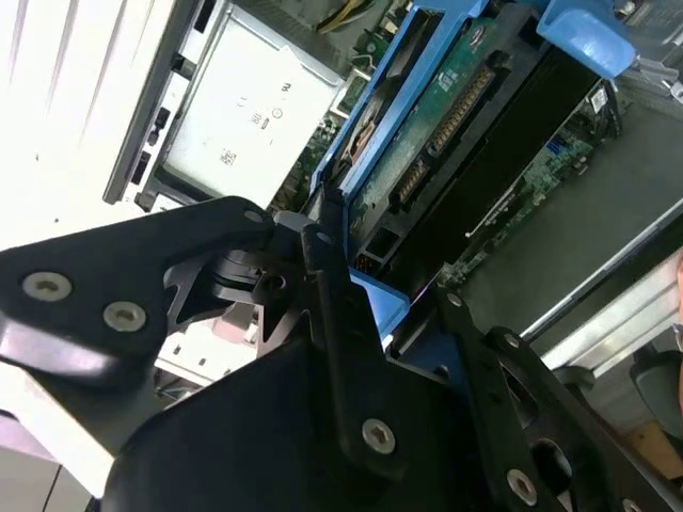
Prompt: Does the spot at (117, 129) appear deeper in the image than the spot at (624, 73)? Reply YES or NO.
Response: NO.

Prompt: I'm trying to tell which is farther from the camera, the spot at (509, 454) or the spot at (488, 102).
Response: The spot at (488, 102).

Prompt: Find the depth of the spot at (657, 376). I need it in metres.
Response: 0.66 metres.

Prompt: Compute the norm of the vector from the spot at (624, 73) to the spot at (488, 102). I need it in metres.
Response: 0.30 metres.

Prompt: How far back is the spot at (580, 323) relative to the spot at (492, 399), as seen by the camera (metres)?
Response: 0.25 metres.

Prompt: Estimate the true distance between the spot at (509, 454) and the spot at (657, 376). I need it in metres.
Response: 0.77 metres.

